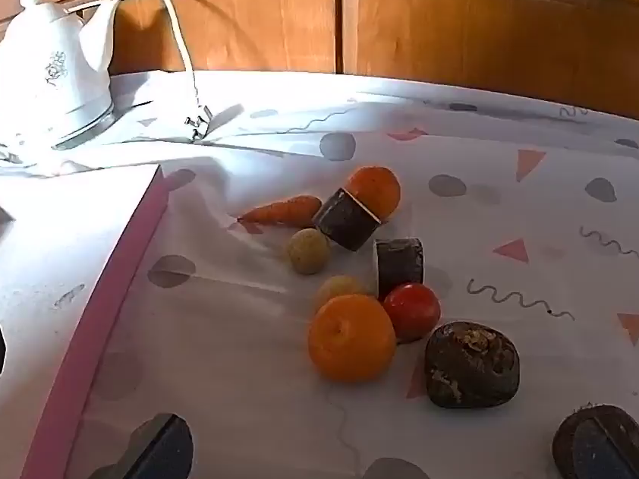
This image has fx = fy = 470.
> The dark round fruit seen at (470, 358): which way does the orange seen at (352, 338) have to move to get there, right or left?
Right
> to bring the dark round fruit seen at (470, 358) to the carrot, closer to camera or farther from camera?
Farther
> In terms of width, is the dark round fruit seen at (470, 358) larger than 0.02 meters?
Yes
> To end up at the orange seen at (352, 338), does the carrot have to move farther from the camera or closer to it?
Closer
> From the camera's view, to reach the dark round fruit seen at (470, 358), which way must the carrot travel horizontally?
Right
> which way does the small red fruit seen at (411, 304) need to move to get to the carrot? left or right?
Left
